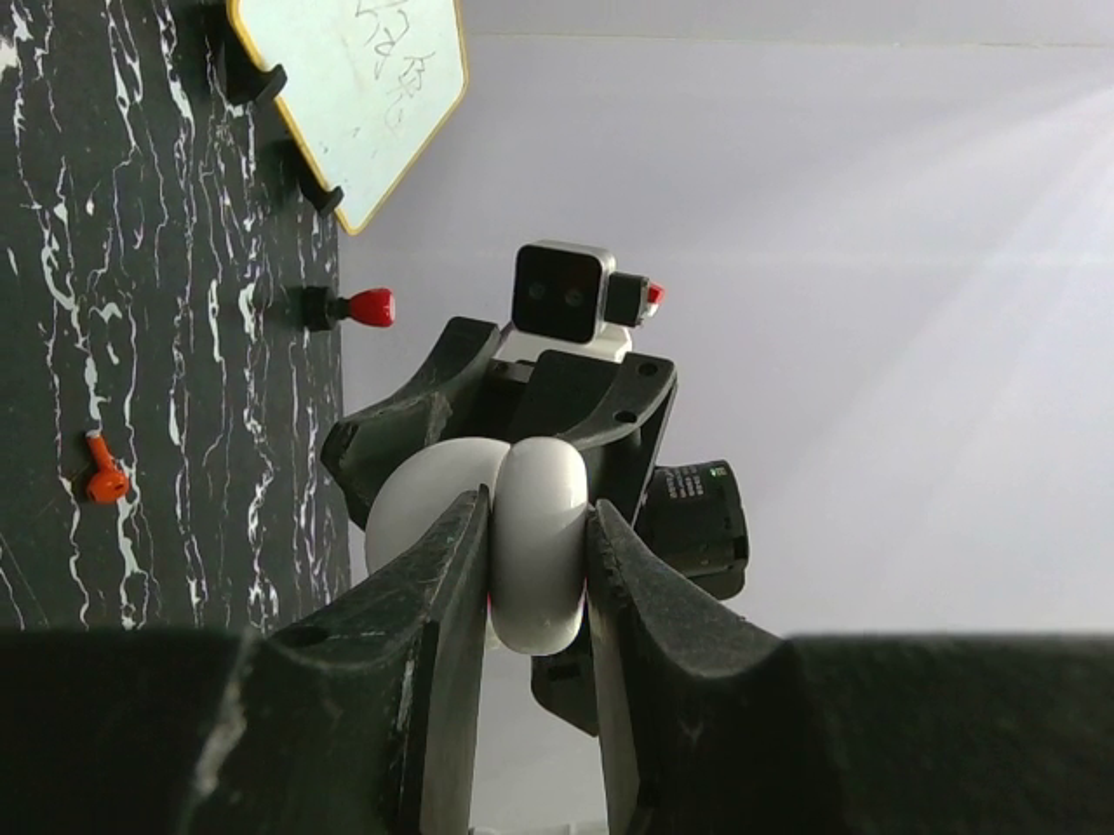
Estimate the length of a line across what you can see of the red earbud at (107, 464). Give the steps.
True span ≈ 2.8 cm
Endpoints: (107, 442), (107, 503)
Span in the image = 503 − 442 = 61 px
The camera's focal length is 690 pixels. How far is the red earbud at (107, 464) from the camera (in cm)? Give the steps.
Distance from the camera = focal length × true span ÷ span in the image = 690 × 2.8 ÷ 61 = 31.7 cm
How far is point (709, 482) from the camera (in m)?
0.33
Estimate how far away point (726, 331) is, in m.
0.77
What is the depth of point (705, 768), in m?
0.05
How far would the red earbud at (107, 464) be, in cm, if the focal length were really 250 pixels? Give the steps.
Distance from the camera = focal length × true span ÷ span in the image = 250 × 2.8 ÷ 61 = 11.5 cm
